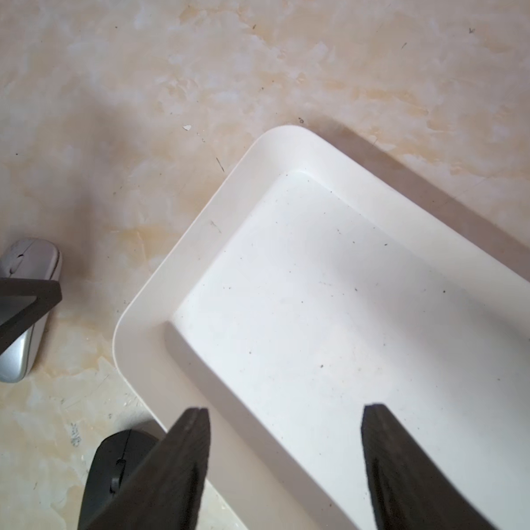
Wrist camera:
The storage box near (358, 298): nearer than 7.3 centimetres to the end effector's fingertips? Answer in JSON. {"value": false}
